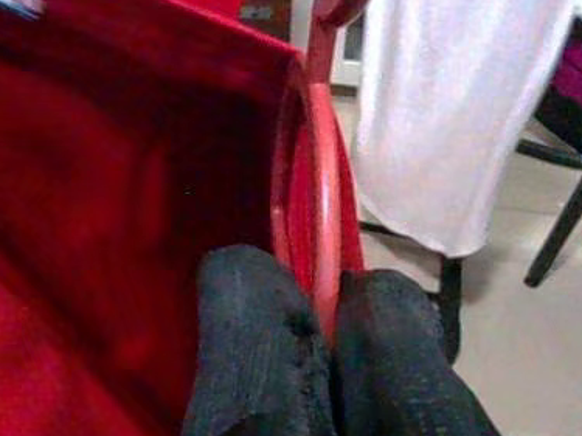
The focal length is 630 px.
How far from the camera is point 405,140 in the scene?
94.1cm

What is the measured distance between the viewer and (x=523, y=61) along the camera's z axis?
2.410 ft

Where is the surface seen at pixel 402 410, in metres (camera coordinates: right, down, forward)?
(0.011, 0.020, 0.063)

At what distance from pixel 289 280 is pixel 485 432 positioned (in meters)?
0.03

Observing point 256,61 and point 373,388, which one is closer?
point 373,388

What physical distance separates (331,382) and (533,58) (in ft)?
2.40

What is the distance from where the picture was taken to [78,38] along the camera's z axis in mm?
142

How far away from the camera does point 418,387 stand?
65 mm

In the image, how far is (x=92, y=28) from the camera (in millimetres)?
141

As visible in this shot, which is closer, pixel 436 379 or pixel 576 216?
pixel 436 379

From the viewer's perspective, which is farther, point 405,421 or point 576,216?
point 576,216

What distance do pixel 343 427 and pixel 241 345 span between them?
14mm

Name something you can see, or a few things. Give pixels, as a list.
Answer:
- red hanger [326, 185]

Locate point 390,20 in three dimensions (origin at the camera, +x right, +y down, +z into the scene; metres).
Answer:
(0.135, -0.271, 0.873)

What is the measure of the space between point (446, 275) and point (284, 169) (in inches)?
38.81

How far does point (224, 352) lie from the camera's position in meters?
0.07

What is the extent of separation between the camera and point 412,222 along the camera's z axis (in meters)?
0.99

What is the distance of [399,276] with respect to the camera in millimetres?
88
